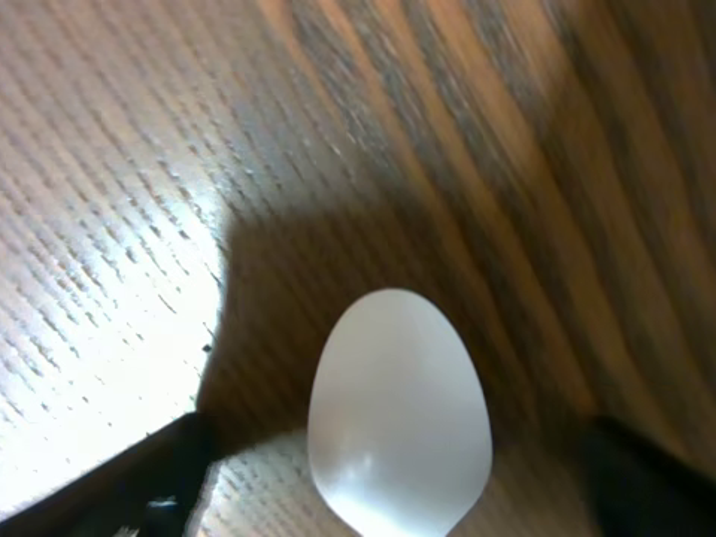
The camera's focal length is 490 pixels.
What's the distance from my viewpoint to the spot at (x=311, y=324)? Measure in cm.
About 9.0 cm.
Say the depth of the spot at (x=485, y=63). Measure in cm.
About 7.5 cm.
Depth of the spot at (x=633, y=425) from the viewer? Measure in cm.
About 9.2 cm.
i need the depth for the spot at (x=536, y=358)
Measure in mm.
About 89 mm.
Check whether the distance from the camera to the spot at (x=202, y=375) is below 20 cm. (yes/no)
Yes.
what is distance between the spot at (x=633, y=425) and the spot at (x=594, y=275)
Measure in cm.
About 3.3 cm.
